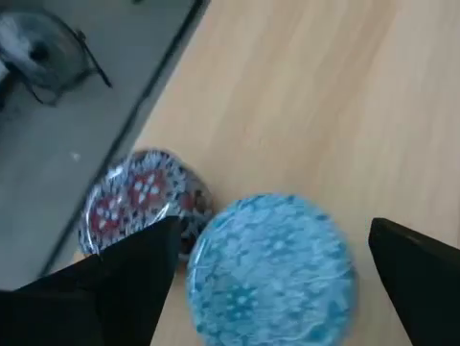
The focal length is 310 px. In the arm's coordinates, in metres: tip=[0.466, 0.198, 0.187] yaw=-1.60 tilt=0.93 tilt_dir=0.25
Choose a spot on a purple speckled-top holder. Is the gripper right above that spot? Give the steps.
Purple speckled-top holder: at (142, 196)
Spot straight below the gripper: (300, 263)
Gap right in the image ~ -0.066 m
Gap up in the image ~ 0.027 m
Image right, in the arm's axes = (cos(yaw), sin(yaw)) = (cos(-1.60), sin(-1.60)) = (-0.029, -1.000)
Image up, in the arm's axes = (-sin(yaw), cos(yaw)) = (1.000, -0.029)
Move = gap right * image right + gap up * image up = -0.066 * (-0.029, -1.000) + 0.027 * (1.000, -0.029) = (0.029, 0.065) m
Target = tip + move = (0.466, 0.198) + (0.029, 0.065) = (0.495, 0.263) m
Length of the move = sqrt(0.029**2 + 0.065**2) = 0.071 m
Lined up (within 0.02 m)? 0.071 >= 0.02, so no
